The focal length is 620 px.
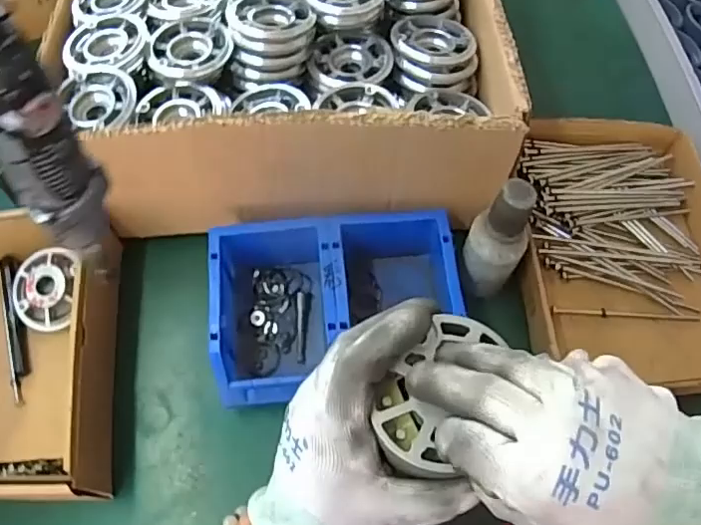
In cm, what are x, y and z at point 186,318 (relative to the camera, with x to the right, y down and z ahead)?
(-15.9, 5.3, 58.3)

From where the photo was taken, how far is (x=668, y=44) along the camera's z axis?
0.698 metres

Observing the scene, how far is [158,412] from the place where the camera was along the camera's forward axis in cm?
54.2

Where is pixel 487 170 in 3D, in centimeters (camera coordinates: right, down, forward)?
(12.0, -8.4, 53.0)

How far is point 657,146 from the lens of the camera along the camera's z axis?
65.1 centimetres

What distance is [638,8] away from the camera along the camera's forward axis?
760mm

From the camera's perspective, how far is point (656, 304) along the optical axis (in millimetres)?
582

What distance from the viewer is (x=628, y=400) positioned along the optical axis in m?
0.219

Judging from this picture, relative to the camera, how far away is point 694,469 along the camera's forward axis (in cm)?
20.7

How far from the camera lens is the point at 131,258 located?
602 millimetres

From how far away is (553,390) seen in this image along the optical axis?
0.231 metres
